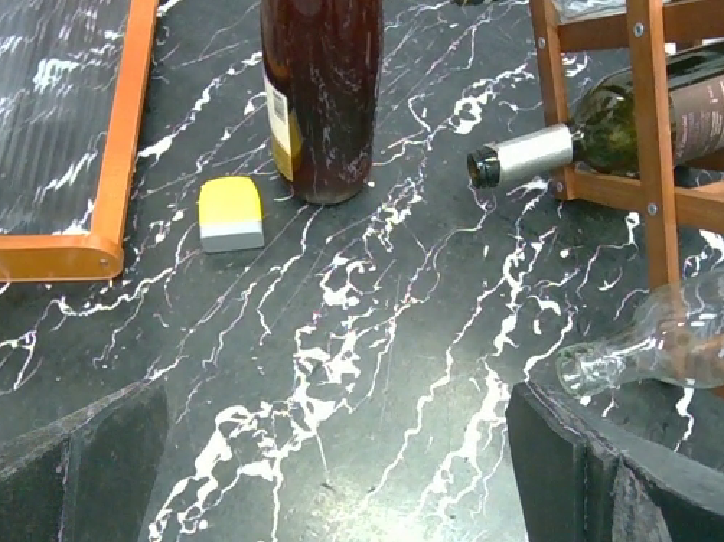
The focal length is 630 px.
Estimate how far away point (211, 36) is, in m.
0.55
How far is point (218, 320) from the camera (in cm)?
42.6
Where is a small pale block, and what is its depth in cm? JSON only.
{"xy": [228, 205], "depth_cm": 44.1}
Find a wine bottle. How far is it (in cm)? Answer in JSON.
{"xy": [704, 336], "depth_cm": 34.5}
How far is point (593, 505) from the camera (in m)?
0.10
